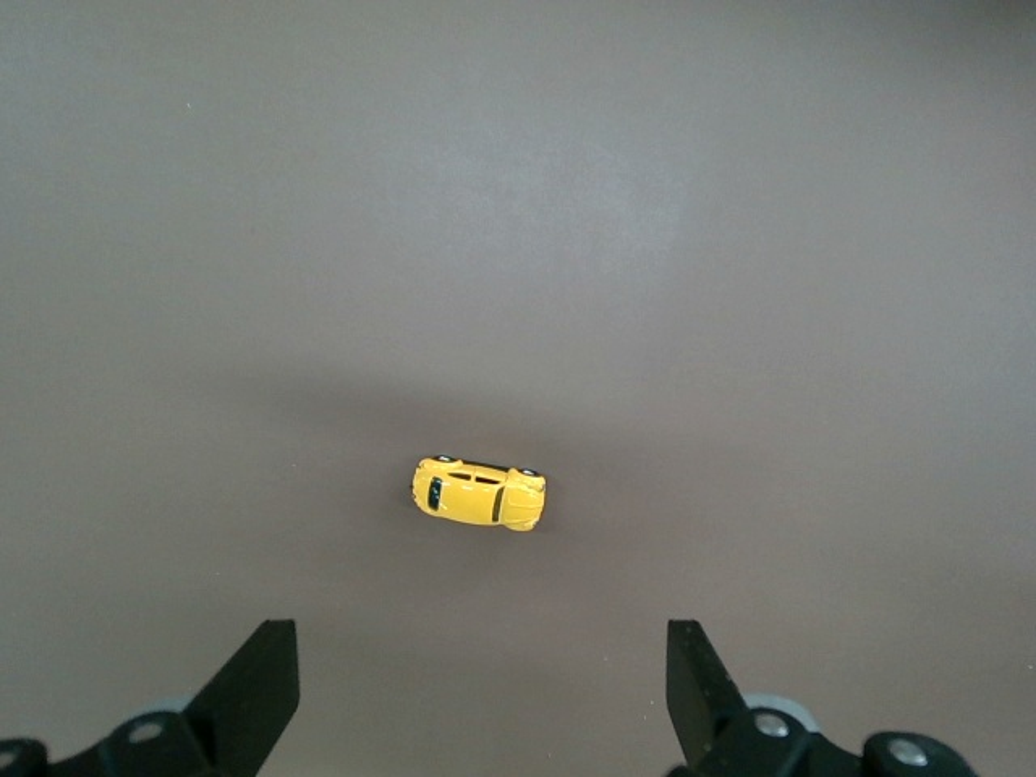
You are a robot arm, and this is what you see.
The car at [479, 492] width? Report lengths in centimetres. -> 4.6 cm
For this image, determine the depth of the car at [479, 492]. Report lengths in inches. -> 19.0 in
